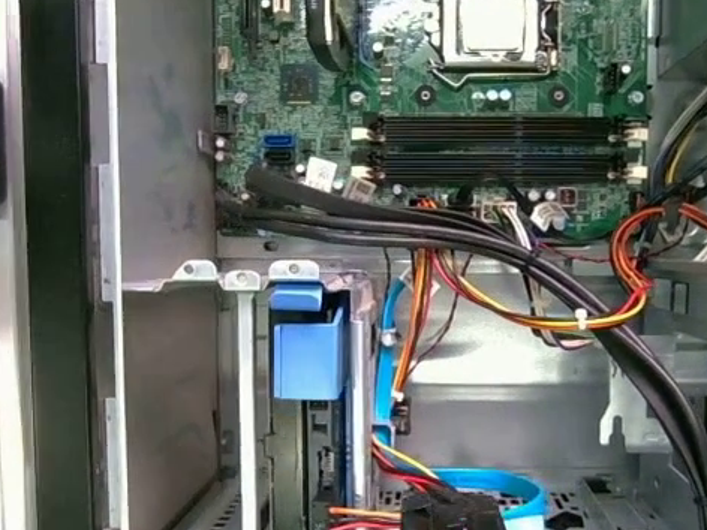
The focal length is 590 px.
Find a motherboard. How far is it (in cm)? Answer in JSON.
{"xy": [453, 62], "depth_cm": 33.0}
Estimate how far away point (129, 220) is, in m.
0.249
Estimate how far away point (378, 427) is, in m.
0.273
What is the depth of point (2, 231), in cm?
36.4
